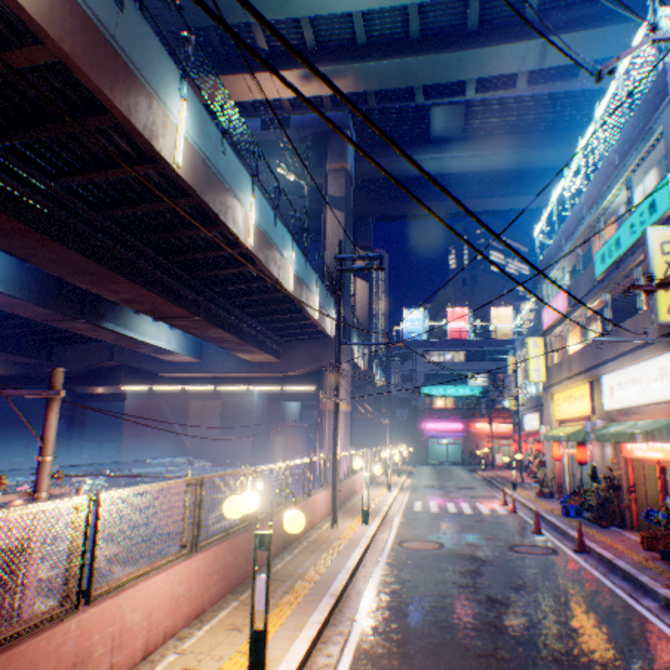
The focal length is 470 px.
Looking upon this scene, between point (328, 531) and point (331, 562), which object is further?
point (328, 531)

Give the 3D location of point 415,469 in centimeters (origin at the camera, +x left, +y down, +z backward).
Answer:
(-850, 1405, -4883)

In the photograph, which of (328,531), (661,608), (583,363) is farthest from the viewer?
(583,363)

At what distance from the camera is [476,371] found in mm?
60333

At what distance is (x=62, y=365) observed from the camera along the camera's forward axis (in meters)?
34.2

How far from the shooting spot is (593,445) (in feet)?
61.5

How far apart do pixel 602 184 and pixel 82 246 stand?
17255 millimetres

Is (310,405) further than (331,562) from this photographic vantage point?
Yes

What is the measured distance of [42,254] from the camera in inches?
540

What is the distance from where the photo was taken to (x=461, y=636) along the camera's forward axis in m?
7.43

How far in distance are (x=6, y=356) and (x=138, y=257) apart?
22.2m

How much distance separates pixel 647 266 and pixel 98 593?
13.2m

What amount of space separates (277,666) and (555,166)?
40222mm

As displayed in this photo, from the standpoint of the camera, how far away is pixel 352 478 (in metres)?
23.0

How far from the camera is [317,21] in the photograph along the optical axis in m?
25.7

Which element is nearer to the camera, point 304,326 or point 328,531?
point 328,531

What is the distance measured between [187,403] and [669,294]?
38635 millimetres

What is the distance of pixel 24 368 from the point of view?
114ft

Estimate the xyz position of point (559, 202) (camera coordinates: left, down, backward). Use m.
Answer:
(-20.54, -12.05, -42.75)

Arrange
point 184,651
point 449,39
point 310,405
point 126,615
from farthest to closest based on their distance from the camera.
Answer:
point 310,405
point 449,39
point 184,651
point 126,615

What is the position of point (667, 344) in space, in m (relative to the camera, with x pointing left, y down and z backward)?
(-8.92, 0.27, -12.33)

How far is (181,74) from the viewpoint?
1229cm

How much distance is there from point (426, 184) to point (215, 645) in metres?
42.5
